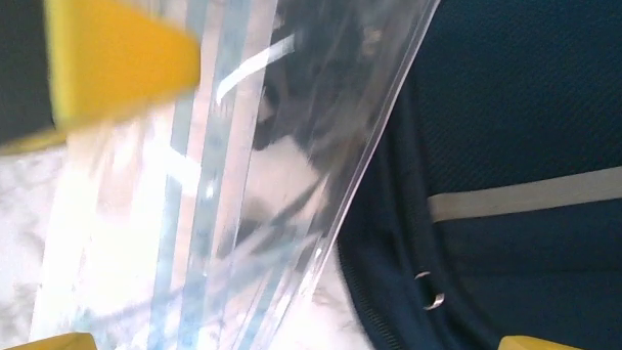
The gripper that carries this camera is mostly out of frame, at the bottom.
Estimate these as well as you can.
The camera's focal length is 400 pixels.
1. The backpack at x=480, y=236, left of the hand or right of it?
Right
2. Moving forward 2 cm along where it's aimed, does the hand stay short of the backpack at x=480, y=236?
Yes
